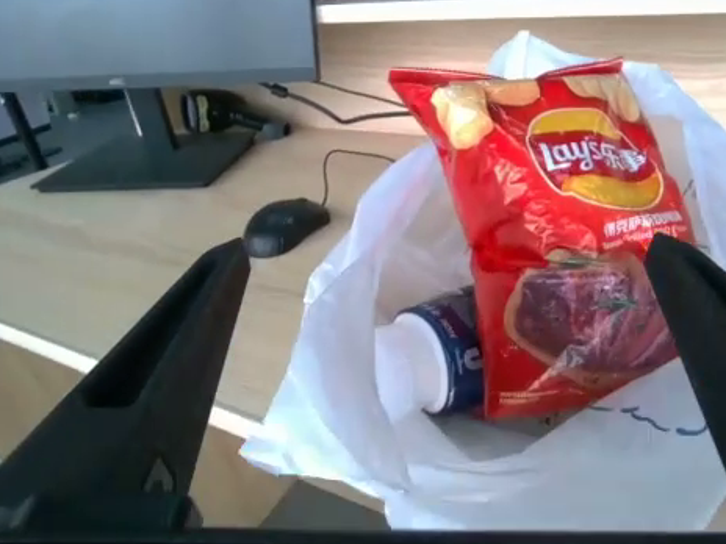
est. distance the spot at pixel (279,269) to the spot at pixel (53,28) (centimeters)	43.9
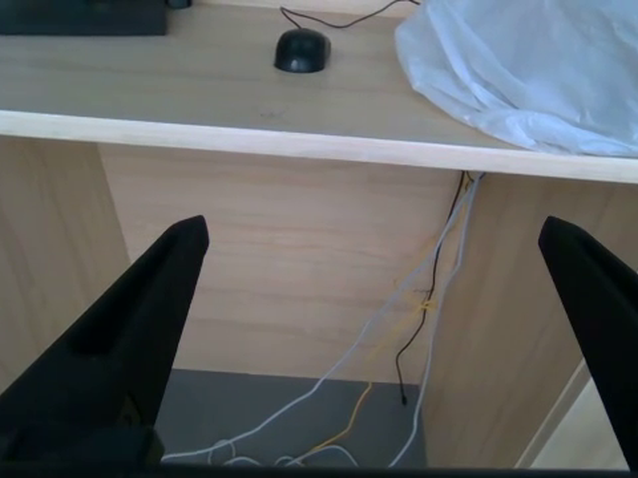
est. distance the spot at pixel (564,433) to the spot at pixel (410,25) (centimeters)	47.8
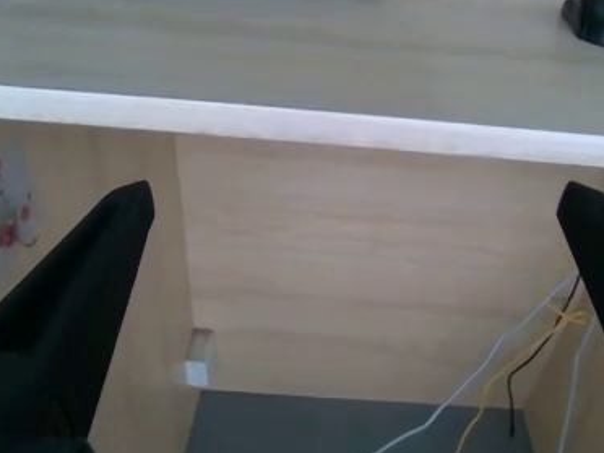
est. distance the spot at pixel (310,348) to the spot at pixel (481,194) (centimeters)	45.4
